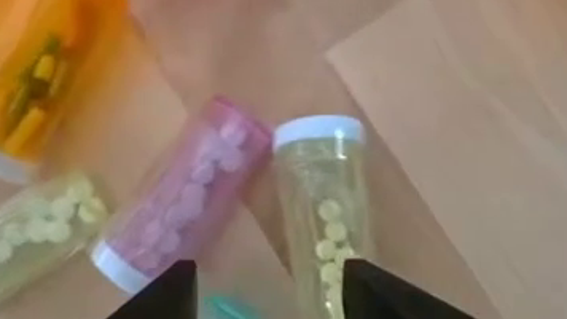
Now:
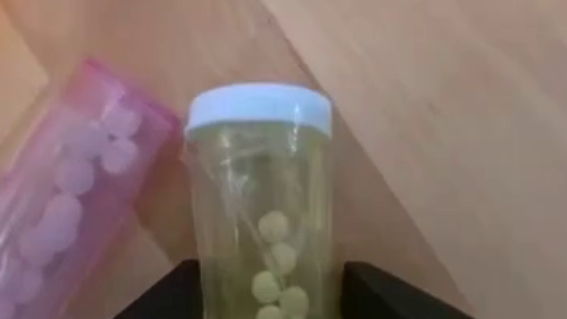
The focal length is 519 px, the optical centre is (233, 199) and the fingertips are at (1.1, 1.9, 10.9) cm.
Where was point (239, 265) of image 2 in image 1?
[310, 228]
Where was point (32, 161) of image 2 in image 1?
[177, 163]
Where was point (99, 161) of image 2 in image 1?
[218, 163]
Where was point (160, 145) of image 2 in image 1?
[259, 152]
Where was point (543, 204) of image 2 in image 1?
[524, 203]
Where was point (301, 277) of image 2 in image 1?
[349, 242]
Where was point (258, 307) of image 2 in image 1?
[321, 263]
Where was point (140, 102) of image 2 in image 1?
[247, 125]
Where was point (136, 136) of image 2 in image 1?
[243, 146]
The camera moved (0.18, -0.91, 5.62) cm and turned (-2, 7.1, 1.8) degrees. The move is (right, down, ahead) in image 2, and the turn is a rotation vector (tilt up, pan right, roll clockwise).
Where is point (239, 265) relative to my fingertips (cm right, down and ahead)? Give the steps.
In image 1: (310, 228)
Lens distortion: small
Without the rotation = (310, 228) rotated by (2, -7.1, -1.8) degrees = (246, 208)
Parallax in y = 208 - 265 = -57 px
Pixels from centre = 208 - 199 = 9 px
Depth = (focal length * move down - pixels from centre * move ahead) / parallax = (519 * (-0.91) - 9 * 5.62) / (-57) = (-472.29 - 50.58) / (-57) = -522.87 / (-57) = 9.2 cm
Right of the camera = (x - centre x) * depth / focal length = (239 - 233) * 9.2 / 519 = 0.1 cm
Down from the camera = (y - centre y) * depth / focal length = (265 - 199) * 9.2 / 519 = 1.2 cm
From the fingertips = (right, down, depth) - fingertips = (0.1, 1.2, 9.2) - (1.1, 1.9, 10.9) = (-1.0, -0.7, -1.7) cm
Between the fingers? maybe
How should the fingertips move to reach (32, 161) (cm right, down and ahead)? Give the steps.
In image 1: (177, 163)
Lens distortion: small
Without the rotation = (177, 163) rotated by (2, -7.1, -1.8) degrees = (109, 147)
Parallax in x = 109 - 32 = 77 px
Pixels from centre = 109 - 233 = -124 px
Depth = (focal length * move right - pixels from centre * move ahead) / parallax = (519 * 0.18 - (-124) * 5.62) / 77 = (93.42 - (-696.88)) / 77 = 790.3 / 77 = 10.3 cm
Right of the camera = (x - centre x) * depth / focal length = (32 - 233) * 10.3 / 519 = -4.0 cm
Down from the camera = (y - centre y) * depth / focal length = (161 - 199) * 10.3 / 519 = -0.8 cm
From the fingertips = (right, down, depth) - fingertips = (-4.0, -0.8, 10.3) - (1.1, 1.9, 10.9) = (-5.1, -2.7, -0.6) cm
Between the fingers? no
